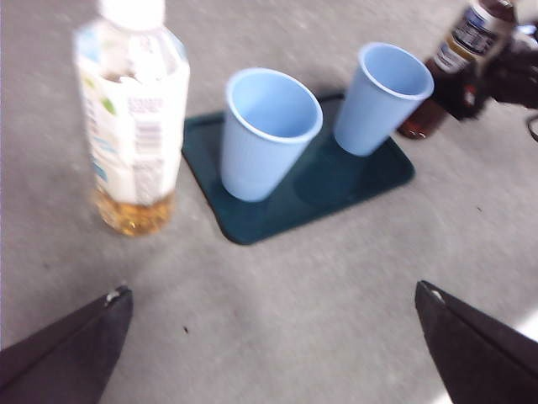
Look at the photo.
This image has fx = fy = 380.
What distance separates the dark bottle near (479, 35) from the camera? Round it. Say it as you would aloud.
Forty-one centimetres.
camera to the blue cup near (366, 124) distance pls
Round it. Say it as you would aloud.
Forty-three centimetres.
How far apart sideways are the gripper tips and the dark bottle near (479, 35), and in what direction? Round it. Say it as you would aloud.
Twenty-two centimetres to the right.
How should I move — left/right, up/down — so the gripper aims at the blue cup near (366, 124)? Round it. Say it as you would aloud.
Ten centimetres to the right, zero centimetres up.
